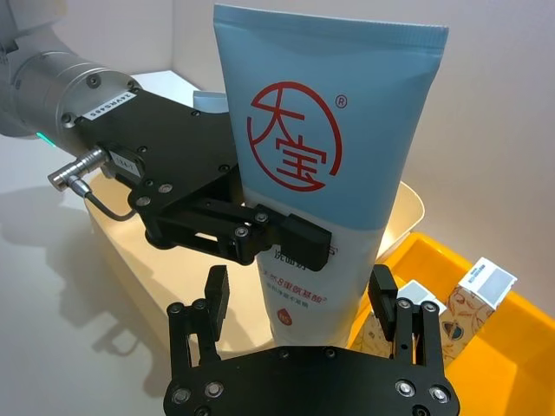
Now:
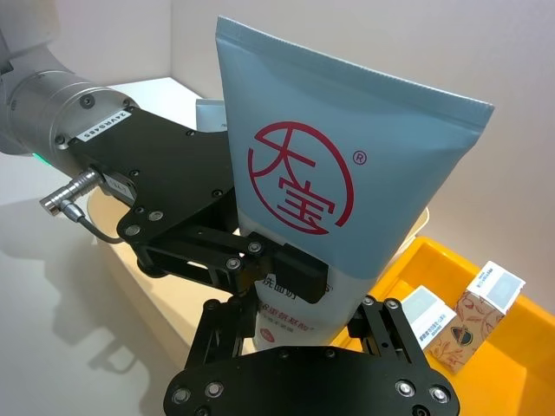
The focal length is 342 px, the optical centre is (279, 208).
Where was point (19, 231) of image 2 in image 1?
[21, 219]
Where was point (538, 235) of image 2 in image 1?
[531, 234]
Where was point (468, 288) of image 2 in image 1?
[460, 283]
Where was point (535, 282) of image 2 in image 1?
[526, 279]
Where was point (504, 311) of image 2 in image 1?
[494, 306]
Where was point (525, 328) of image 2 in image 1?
[515, 324]
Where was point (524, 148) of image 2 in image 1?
[519, 148]
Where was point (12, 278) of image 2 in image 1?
[14, 264]
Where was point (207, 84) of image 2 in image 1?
[209, 77]
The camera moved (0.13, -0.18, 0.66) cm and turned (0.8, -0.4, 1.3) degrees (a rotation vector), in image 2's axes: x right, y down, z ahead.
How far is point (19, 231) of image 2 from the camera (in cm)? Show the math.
Same point in image 1: (21, 219)
Lens distortion: small
Without the rotation = (21, 219) rotated by (-0.8, 0.4, -1.3) degrees = (25, 230)
Parallax in x = 25 - 19 = 6 px, too small to triangulate
Depth by eye ≈ 38.2 cm
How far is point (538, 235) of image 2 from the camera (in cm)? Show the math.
Same point in image 1: (531, 234)
Lens distortion: small
Without the rotation = (531, 234) rotated by (-0.8, 0.4, -1.3) degrees = (536, 233)
Parallax in x = 536 - 538 = -2 px, too small to triangulate
Depth by eye ≈ 40.1 cm
